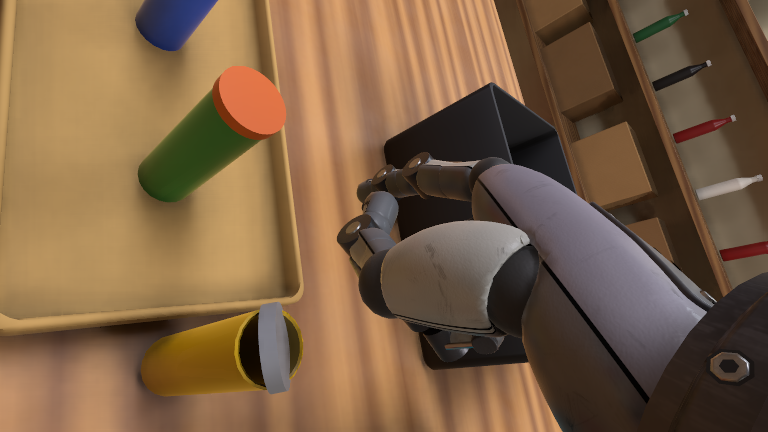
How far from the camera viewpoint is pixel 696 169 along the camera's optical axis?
2.463 meters

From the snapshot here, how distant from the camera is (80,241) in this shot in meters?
0.168

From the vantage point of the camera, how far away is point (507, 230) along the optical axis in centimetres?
8.4

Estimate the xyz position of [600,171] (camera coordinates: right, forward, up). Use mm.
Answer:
(1337, 2486, 275)

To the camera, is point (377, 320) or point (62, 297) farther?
point (377, 320)

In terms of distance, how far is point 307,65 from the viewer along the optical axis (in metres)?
0.320

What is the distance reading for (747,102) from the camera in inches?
91.87

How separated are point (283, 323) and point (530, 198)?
9.2 cm

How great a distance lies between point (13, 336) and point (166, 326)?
5.3cm

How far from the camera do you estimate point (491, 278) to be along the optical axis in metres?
0.079

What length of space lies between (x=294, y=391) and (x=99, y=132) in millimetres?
164

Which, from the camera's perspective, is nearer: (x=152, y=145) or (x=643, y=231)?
(x=152, y=145)

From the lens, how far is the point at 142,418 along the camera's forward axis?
17.0 centimetres

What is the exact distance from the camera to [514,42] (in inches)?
130.82

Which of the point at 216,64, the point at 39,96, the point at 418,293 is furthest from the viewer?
the point at 216,64

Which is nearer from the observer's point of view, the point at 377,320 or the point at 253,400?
the point at 253,400

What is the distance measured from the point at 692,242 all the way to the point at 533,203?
2.996m

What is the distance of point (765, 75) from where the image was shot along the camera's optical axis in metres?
2.078

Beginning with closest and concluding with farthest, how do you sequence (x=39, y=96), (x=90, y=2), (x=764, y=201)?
(x=39, y=96) < (x=90, y=2) < (x=764, y=201)

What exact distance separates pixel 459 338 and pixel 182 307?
0.121m

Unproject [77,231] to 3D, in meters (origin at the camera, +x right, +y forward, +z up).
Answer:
(-0.128, 0.168, -0.006)

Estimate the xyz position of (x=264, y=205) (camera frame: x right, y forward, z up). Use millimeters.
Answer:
(-72, 242, 6)

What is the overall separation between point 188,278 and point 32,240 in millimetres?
61
